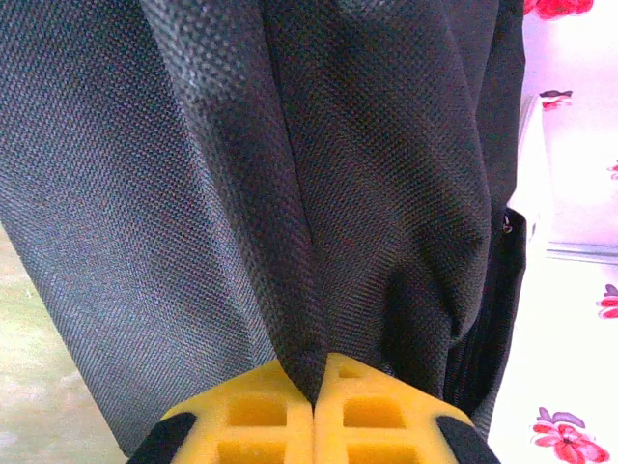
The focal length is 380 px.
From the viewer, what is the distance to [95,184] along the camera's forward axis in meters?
0.085

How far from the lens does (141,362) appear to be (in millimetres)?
106

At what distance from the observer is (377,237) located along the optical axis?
93 mm

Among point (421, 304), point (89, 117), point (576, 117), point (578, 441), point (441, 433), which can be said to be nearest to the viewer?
point (441, 433)

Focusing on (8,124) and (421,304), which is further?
(421,304)

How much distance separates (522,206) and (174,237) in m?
0.407

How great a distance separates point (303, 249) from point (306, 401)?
0.028m

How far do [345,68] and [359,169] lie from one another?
0.070 feet

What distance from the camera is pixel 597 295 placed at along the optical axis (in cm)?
75.1

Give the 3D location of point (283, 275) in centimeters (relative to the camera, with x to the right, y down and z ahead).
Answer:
(-0.4, 0.7, 6.3)

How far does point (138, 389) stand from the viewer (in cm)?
11.1

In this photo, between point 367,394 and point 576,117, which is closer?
point 367,394

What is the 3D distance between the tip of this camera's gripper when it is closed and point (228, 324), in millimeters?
22

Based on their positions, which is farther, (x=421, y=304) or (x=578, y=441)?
(x=578, y=441)

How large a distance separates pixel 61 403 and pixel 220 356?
3.99 inches

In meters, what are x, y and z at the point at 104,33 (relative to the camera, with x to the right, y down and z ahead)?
(-0.040, -0.039, 0.073)

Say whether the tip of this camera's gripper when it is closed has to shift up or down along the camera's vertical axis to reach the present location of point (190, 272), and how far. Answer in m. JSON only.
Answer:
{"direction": "up", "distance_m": 0.020}

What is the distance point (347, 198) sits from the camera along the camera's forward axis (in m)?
0.085

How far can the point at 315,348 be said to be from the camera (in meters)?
0.068

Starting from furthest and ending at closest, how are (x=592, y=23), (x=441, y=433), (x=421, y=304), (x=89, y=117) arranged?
(x=592, y=23) > (x=421, y=304) > (x=89, y=117) > (x=441, y=433)

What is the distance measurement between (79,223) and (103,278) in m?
0.015

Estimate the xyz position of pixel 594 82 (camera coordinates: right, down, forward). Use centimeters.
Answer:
(33.6, -17.6, 44.3)

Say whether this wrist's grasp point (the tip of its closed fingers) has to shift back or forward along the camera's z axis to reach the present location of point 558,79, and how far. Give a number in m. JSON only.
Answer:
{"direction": "forward", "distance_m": 0.360}

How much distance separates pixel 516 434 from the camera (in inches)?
28.41

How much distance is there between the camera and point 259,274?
6.3cm

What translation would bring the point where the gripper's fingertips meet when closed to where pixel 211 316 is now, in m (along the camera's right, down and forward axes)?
(-0.026, -0.008, 0.000)
